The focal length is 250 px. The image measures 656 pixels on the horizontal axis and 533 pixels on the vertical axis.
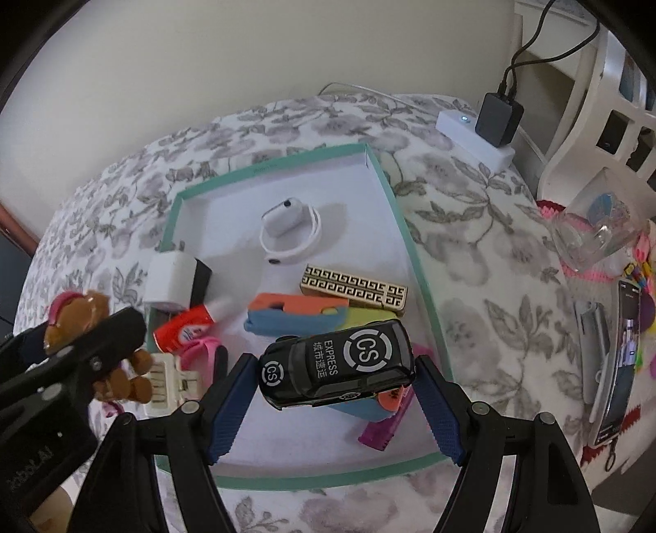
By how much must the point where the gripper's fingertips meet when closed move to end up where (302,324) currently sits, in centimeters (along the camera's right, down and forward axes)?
(-2.0, -1.3, 3.3)

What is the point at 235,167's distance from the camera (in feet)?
0.936

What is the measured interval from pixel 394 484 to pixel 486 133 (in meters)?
0.374

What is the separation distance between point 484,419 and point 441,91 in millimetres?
544

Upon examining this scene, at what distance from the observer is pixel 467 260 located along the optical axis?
20.4 cm

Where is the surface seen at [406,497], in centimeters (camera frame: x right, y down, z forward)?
(5.4, 15.3, 13.1)

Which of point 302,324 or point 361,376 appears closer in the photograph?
point 361,376

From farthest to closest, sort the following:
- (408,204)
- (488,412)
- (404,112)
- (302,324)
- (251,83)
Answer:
1. (251,83)
2. (404,112)
3. (408,204)
4. (302,324)
5. (488,412)

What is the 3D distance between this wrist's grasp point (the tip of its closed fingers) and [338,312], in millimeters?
43

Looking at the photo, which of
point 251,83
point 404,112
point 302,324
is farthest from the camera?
point 251,83

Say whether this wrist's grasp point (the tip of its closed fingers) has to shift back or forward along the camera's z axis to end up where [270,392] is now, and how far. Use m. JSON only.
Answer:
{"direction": "back", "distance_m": 0.029}

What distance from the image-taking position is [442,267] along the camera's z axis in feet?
0.668

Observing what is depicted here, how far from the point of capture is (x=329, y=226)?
0.751ft

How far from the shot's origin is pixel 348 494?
0.138 meters

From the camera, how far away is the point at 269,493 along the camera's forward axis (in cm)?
14.2

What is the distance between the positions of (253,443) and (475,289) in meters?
0.219

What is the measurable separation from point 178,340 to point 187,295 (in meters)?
0.036

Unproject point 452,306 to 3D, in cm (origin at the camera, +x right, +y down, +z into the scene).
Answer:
(9.7, 1.5, 18.8)

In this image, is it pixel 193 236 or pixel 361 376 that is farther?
pixel 193 236

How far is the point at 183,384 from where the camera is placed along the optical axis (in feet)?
0.518

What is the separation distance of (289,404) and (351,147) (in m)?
0.250

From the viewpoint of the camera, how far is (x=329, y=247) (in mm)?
219

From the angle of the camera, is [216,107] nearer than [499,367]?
No

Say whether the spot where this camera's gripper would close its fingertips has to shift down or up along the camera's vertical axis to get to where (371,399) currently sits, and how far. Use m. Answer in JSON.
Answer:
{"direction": "down", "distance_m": 0.031}

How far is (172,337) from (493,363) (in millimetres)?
255

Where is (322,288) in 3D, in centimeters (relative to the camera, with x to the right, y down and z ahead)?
(-0.7, -0.1, 18.7)

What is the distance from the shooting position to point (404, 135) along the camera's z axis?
0.284m
